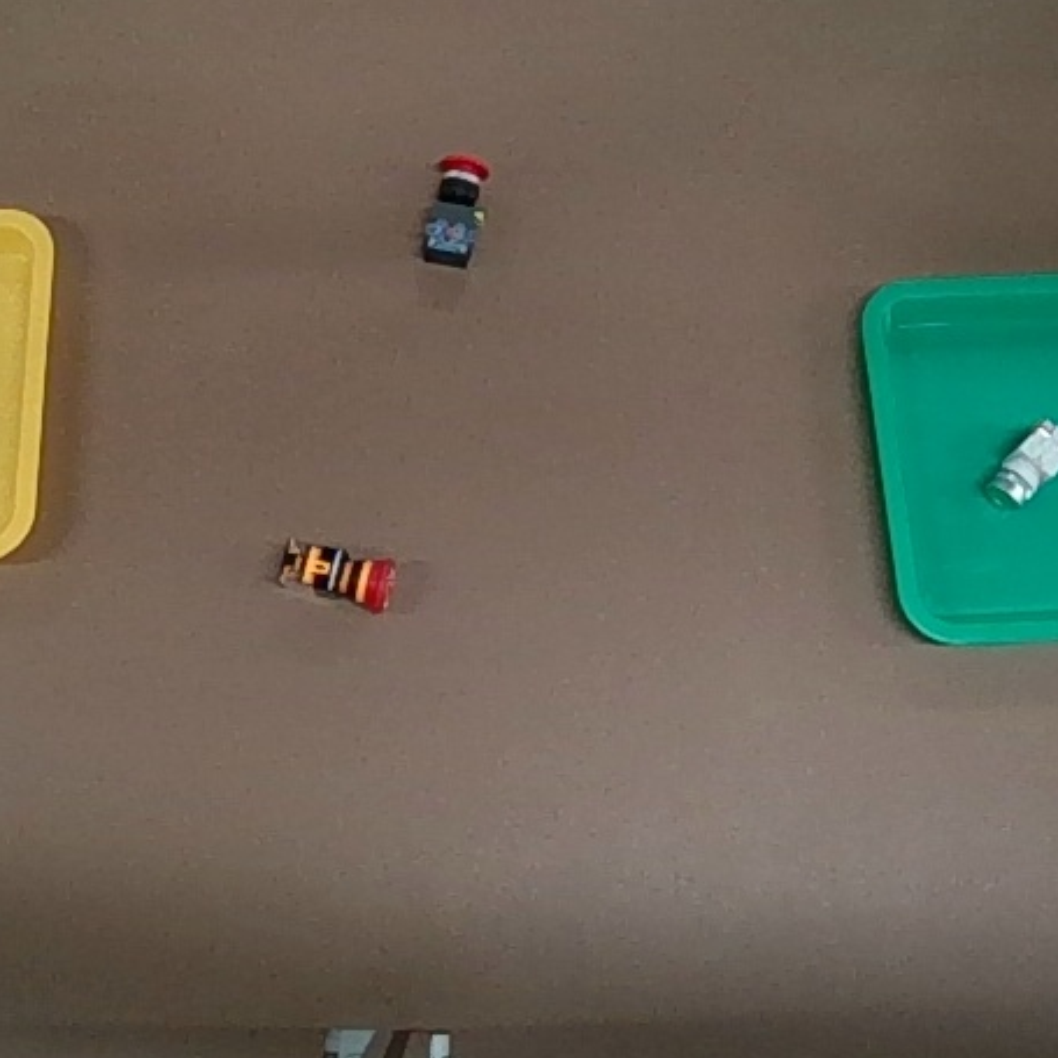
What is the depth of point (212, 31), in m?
1.200
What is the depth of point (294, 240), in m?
1.143
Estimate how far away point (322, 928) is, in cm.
98.7
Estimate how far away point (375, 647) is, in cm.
104.4
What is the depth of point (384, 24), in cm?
120.4
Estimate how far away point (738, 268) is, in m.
1.135
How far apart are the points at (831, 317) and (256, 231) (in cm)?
43.4
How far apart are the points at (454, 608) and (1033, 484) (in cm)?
41.4
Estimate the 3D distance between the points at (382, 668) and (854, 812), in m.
0.329
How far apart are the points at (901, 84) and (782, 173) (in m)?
0.126
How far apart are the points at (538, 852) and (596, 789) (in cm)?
5.6
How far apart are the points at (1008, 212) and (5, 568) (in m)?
0.784
